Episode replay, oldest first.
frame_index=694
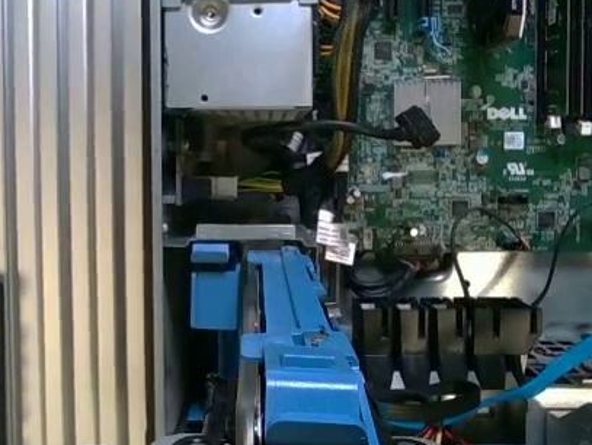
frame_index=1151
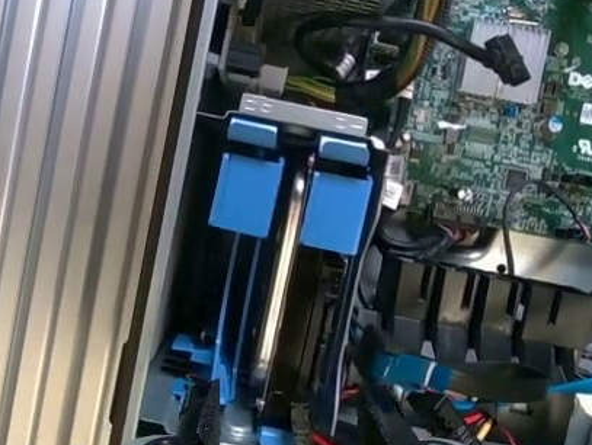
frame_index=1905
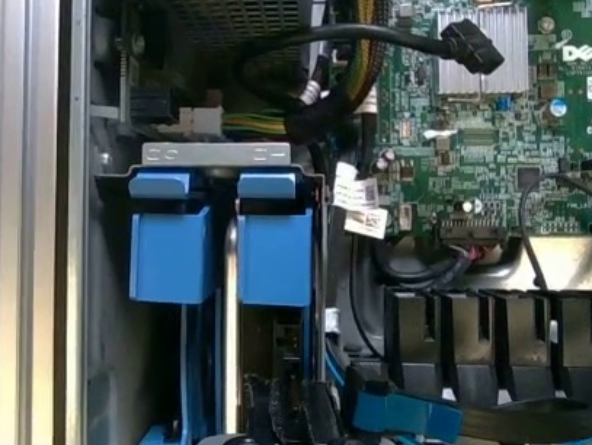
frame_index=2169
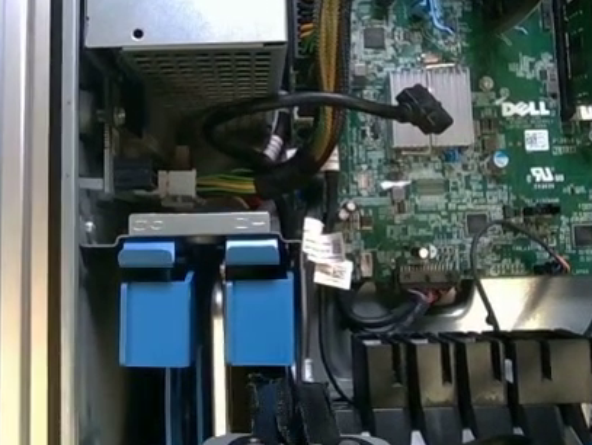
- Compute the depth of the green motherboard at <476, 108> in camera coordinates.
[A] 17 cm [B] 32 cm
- B
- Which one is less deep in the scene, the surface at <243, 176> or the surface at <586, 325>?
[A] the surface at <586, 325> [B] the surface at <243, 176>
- B
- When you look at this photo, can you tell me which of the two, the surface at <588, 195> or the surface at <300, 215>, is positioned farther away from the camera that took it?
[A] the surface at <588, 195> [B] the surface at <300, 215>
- A
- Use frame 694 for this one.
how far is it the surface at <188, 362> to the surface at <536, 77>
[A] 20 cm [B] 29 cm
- B
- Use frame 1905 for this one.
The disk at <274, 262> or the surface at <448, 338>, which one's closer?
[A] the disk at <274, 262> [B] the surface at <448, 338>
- A
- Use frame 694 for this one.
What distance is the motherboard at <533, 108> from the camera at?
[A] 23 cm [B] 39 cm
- B
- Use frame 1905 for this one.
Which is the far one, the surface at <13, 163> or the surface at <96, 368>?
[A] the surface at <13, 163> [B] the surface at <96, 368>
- A
